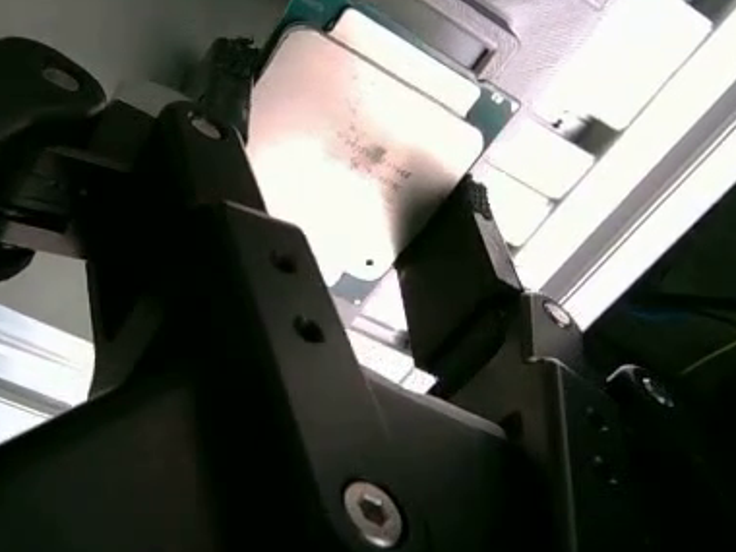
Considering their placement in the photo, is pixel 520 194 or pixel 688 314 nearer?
pixel 520 194

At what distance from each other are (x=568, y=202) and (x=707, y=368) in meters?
1.287

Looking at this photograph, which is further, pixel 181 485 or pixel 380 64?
pixel 380 64

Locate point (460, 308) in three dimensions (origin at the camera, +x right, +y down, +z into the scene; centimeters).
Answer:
(1.7, 0.6, 14.4)

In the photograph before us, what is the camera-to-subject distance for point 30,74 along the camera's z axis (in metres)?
0.101

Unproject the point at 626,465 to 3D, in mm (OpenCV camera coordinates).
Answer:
(33, 24, 101)

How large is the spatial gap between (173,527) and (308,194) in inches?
3.61

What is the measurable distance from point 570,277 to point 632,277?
0.017 m

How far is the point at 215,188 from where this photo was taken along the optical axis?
0.099 meters

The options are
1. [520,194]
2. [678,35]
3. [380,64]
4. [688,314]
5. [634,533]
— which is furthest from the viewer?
[688,314]

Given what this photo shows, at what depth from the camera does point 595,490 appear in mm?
92

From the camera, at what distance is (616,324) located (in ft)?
4.217

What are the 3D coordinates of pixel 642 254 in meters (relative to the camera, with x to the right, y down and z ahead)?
(0.076, -0.006, 0.224)

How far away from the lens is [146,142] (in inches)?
4.37

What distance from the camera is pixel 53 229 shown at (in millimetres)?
103

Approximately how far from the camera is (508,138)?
200mm

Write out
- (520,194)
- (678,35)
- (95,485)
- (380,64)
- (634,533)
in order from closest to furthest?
(95,485), (634,533), (380,64), (678,35), (520,194)

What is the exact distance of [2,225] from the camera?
9.8 cm

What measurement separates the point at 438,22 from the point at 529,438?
96mm

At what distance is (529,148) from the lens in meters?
0.202

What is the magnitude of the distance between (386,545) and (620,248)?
0.567 ft
